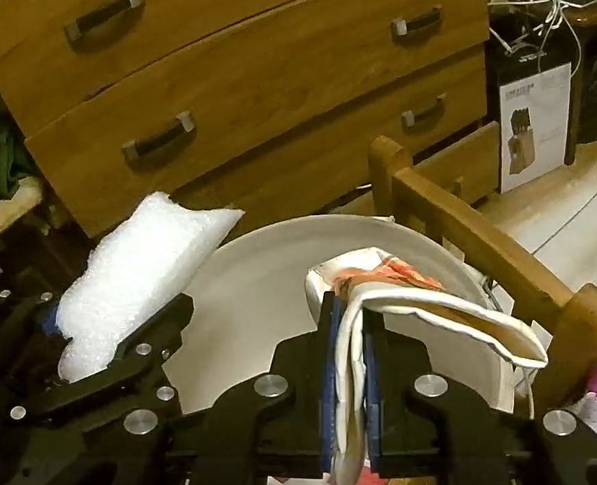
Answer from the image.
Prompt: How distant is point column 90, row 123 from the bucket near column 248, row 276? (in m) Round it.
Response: It comes to 0.33 m.

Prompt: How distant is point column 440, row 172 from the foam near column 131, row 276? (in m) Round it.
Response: It comes to 0.74 m.

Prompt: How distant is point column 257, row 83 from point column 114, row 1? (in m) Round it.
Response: It comes to 0.23 m.

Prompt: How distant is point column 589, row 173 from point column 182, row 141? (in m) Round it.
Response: It comes to 0.99 m.

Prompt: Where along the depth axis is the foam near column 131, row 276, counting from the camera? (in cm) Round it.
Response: That's 19 cm.

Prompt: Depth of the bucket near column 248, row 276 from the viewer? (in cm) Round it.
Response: Looks like 33 cm.

